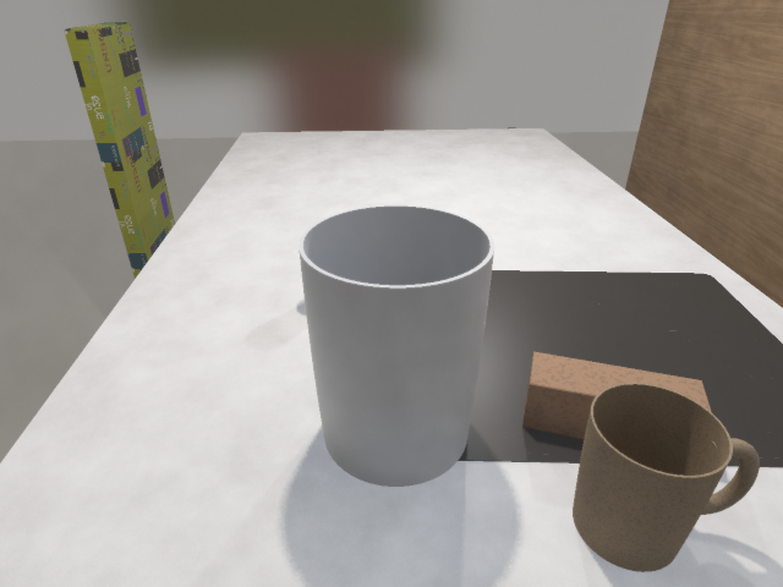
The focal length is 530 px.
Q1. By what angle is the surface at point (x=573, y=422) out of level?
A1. 90 degrees

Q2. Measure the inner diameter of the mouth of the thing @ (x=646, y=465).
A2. 0.070 m

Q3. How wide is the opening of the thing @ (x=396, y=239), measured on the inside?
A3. 0.115 m

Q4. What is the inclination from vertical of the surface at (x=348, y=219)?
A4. 1 degree

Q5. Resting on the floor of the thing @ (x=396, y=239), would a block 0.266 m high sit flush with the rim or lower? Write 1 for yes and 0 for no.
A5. 0

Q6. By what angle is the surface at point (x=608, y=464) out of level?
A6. 89 degrees

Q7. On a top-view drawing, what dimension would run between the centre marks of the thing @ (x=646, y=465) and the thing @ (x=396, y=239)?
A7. 0.168 m

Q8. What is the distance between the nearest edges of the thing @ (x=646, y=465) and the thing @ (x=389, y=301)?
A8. 0.073 m

